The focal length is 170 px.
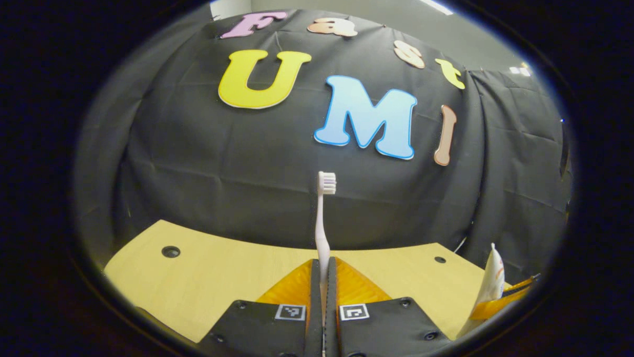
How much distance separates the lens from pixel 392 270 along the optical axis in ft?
1.36

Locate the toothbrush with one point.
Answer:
(322, 243)

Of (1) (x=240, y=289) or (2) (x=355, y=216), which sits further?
(2) (x=355, y=216)

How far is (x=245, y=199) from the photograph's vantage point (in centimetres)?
55.5

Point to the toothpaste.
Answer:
[490,284]

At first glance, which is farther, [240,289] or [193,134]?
[193,134]

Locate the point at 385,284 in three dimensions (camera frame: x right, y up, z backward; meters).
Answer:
(0.187, -0.326, -0.343)

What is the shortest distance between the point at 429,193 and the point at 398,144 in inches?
11.66

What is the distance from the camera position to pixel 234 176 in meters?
0.54

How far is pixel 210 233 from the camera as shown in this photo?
53.8cm

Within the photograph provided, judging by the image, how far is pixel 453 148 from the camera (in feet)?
2.04

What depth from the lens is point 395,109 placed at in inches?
22.84

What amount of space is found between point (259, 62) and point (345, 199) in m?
0.72

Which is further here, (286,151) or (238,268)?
(286,151)

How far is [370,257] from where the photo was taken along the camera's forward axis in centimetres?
49.8

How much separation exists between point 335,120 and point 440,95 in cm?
61.5

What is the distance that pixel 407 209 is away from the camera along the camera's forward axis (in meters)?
0.63

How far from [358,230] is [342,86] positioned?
0.64 metres

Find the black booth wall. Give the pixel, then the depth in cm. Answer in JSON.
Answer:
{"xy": [203, 163], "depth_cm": 51.7}

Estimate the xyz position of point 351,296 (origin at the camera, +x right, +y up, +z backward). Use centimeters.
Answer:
(1.8, -7.2, -6.8)

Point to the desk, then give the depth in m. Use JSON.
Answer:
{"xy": [218, 268], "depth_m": 0.298}
